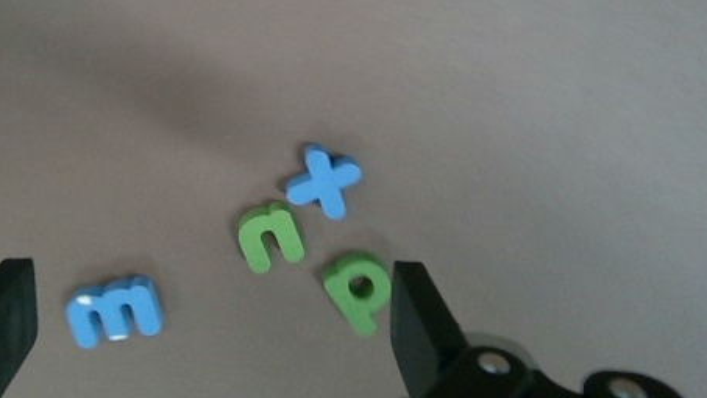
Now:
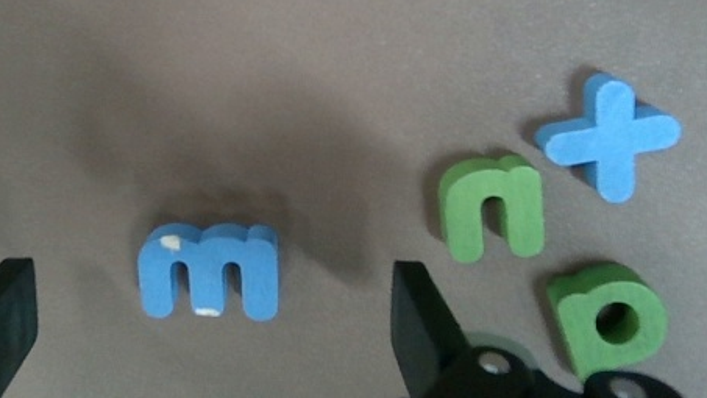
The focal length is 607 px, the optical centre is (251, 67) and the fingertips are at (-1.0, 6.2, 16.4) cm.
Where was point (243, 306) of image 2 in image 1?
[139, 329]
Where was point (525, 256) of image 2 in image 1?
[295, 261]
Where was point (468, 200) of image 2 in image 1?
[252, 236]
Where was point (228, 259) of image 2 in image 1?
[122, 302]
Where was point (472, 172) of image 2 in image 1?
[249, 220]
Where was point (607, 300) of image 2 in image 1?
[351, 275]
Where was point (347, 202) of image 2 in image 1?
[186, 252]
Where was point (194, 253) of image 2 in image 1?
[100, 303]
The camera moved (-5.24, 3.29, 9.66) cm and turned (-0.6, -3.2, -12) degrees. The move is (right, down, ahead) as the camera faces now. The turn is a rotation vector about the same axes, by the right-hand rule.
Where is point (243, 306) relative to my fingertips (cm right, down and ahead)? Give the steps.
In image 1: (139, 329)
Lens distortion: small
Without the rotation = (139, 329) rotated by (0.6, 3.2, 12) degrees = (124, 294)
Parallax in x = 124 - 243 = -119 px
Pixels from centre = 124 - 251 = -127 px
Depth = (focal length * move right - pixels from centre * move ahead) / parallax = (607 * (-5.24) - (-127) * 9.66) / (-119) = (-3180.68 - (-1226.82)) / (-119) = -1953.86 / (-119) = 16.4 cm
Right of the camera = (x - centre x) * depth / focal length = (243 - 251) * 16.4 / 607 = -0.2 cm
Down from the camera = (y - centre y) * depth / focal length = (306 - 67) * 16.4 / 607 = 6.5 cm
Offset = (right, down, depth) - fingertips = (-0.2, 6.5, 16.4) - (-1.0, 6.2, 16.4) = (0.8, 0.3, 0.0) cm
If I closed now, would that point be between the fingertips? yes
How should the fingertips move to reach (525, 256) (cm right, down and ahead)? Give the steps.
In image 1: (295, 261)
Lens distortion: small
Without the rotation = (295, 261) rotated by (0.6, 3.2, 12) degrees = (288, 263)
Parallax in x = 288 - 525 = -237 px
Pixels from centre = 288 - 251 = 37 px
Depth = (focal length * move right - pixels from centre * move ahead) / parallax = (607 * (-5.24) - 37 * 9.66) / (-237) = (-3180.68 - 357.42) / (-237) = -3538.1 / (-237) = 14.9 cm
Right of the camera = (x - centre x) * depth / focal length = (525 - 251) * 14.9 / 607 = 6.7 cm
Down from the camera = (y - centre y) * depth / focal length = (256 - 67) * 14.9 / 607 = 4.6 cm
Offset = (right, down, depth) - fingertips = (6.7, 4.6, 14.9) - (-1.0, 6.2, 16.4) = (7.7, -1.6, -1.5) cm
If I closed now, would that point be between the fingertips? no
